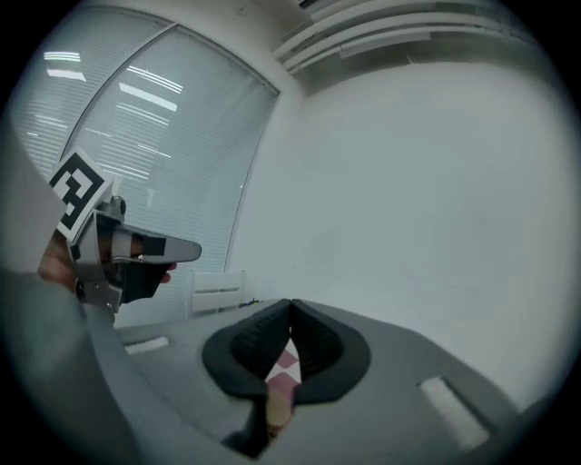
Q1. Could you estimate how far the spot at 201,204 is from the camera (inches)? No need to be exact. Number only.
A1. 26

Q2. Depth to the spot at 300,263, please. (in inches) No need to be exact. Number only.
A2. 30

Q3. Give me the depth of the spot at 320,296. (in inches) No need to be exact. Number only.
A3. 26

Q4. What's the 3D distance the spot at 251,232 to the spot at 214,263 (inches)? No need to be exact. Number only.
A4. 12

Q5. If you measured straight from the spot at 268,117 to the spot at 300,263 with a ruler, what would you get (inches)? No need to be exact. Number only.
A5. 43

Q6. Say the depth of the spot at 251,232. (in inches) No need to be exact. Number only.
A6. 35

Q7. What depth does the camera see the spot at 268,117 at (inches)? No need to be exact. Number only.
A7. 34

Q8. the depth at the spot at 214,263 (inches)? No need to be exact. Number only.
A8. 30

